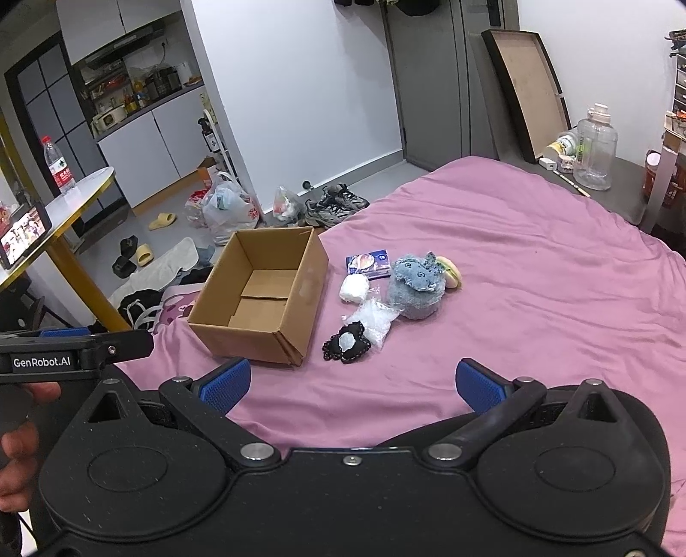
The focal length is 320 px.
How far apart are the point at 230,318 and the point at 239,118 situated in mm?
1052

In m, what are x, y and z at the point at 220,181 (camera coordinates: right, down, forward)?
(-0.653, -0.493, 1.423)

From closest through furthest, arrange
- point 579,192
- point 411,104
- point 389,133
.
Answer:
point 579,192
point 411,104
point 389,133

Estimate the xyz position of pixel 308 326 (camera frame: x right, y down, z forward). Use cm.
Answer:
(-6.2, 6.1, 43.8)

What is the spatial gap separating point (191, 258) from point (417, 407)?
1.426 m

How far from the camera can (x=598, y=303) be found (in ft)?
1.212

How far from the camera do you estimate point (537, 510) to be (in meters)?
0.035

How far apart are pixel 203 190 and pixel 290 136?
0.664 metres

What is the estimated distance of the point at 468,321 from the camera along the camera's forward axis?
415mm

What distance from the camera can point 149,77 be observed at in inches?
68.33

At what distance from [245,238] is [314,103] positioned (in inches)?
43.36

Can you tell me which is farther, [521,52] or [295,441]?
[521,52]

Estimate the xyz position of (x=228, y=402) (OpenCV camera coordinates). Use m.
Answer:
(-0.046, 0.044, 0.106)

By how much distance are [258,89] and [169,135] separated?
1.242 m

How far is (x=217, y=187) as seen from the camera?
4.655 ft

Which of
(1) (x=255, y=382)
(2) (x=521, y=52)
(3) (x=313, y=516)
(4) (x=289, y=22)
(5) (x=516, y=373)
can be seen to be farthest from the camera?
(4) (x=289, y=22)

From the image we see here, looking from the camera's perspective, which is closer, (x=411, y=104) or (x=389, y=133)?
(x=411, y=104)

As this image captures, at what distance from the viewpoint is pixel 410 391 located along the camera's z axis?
36.5 centimetres

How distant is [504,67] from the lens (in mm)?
636

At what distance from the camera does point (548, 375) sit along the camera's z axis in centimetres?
32.0

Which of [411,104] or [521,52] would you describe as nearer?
[521,52]

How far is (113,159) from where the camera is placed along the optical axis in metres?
1.717

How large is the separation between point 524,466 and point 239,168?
5.260ft
